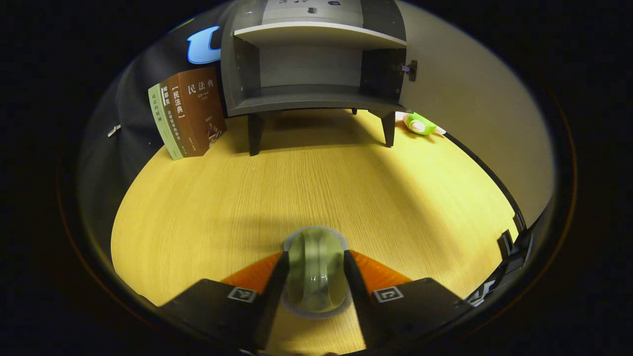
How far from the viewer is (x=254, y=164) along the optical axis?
314 millimetres

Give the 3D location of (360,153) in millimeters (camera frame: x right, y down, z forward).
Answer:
(101, -64, 346)

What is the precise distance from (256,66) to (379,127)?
0.45 m

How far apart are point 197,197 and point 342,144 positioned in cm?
35.0

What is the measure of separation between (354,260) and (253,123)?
31.9 centimetres

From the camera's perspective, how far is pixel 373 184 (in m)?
0.27

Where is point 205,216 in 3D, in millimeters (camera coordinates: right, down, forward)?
(-186, 73, 210)

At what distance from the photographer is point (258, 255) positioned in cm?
17.3

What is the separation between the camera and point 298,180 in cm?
27.9

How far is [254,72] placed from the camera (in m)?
0.33

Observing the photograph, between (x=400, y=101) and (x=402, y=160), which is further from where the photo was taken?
(x=402, y=160)

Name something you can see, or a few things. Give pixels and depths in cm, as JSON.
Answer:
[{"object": "grey cabinet", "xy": [311, 93], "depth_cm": 30.0}, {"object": "yellow wooden table", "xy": [237, 197], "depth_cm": 24.5}]

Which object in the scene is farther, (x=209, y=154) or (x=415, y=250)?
(x=209, y=154)

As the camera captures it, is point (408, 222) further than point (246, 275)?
Yes

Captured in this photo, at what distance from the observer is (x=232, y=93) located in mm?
217

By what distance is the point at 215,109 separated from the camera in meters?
0.37

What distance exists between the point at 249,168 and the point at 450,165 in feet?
1.69

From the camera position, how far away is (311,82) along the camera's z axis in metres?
0.43
